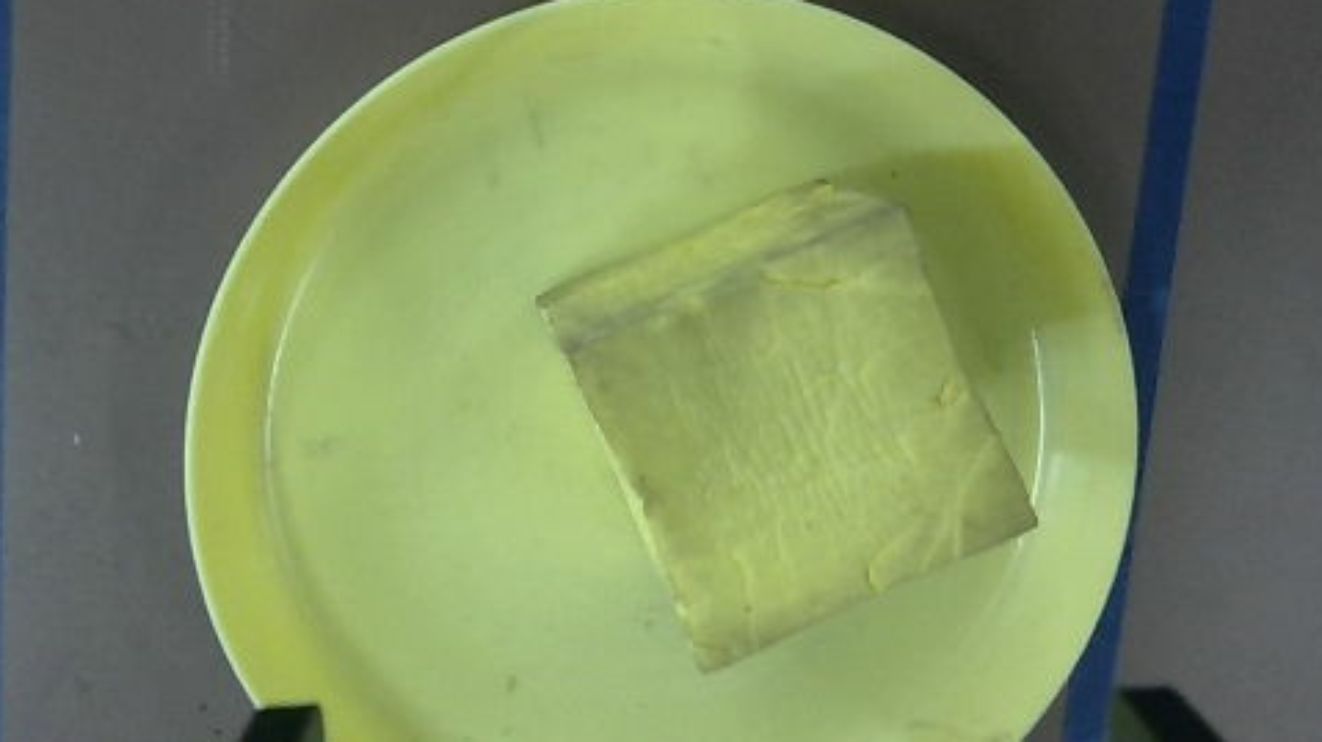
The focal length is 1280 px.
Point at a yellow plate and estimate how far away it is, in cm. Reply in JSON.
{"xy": [418, 547], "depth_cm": 26.0}
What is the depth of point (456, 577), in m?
0.26
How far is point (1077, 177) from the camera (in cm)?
26.4
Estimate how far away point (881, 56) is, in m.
0.24
